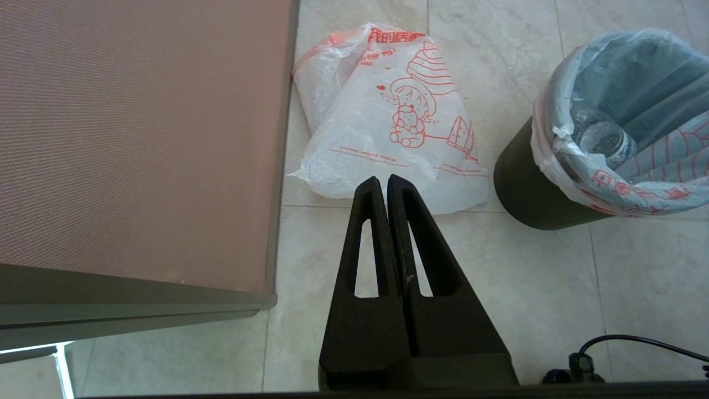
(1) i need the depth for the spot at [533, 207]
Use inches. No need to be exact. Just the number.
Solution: 25
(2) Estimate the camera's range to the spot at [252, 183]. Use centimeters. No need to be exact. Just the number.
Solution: 51
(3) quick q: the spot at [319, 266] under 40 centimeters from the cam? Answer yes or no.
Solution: no
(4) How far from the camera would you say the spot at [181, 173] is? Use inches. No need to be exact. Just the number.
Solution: 12
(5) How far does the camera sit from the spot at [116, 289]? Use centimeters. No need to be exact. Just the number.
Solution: 22
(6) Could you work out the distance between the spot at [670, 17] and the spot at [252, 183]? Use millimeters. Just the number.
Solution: 1037
